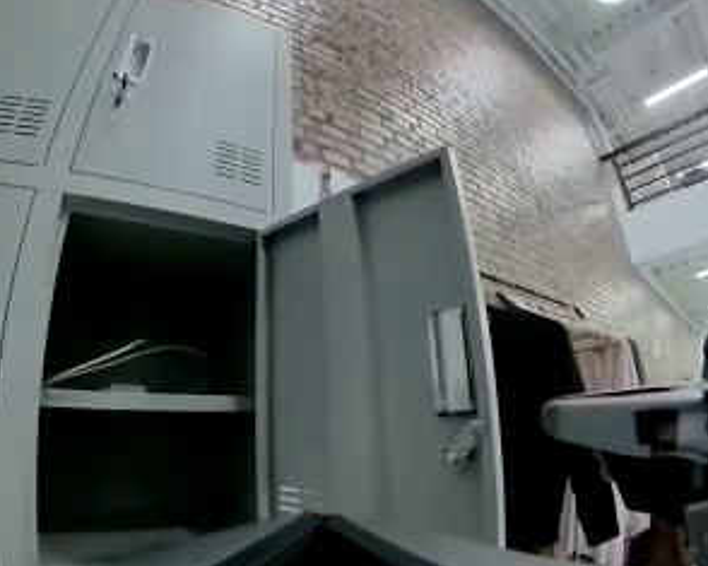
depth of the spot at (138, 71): 43.6 cm
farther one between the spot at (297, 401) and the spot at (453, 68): The spot at (453, 68)
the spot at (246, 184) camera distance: 48.0 cm
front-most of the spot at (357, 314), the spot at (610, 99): The spot at (357, 314)
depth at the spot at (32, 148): 31.7 cm
